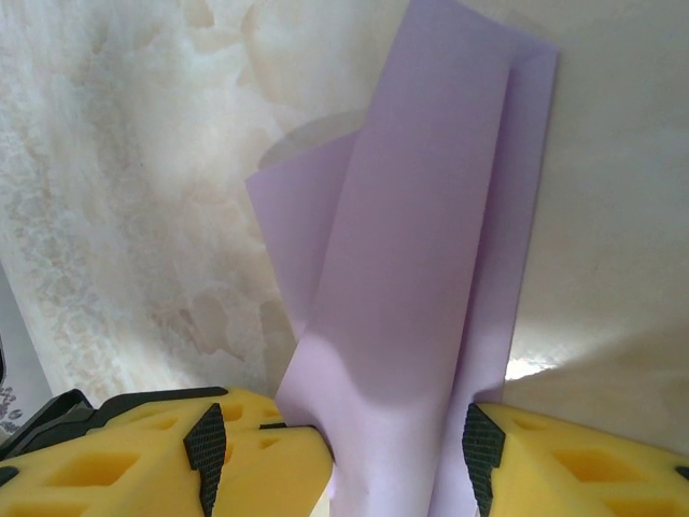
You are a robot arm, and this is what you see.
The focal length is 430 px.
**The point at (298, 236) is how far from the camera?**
4.6 in

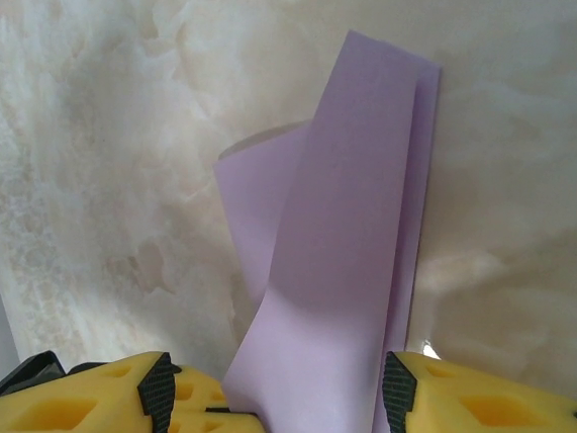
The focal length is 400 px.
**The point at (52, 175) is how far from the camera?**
10.8 in

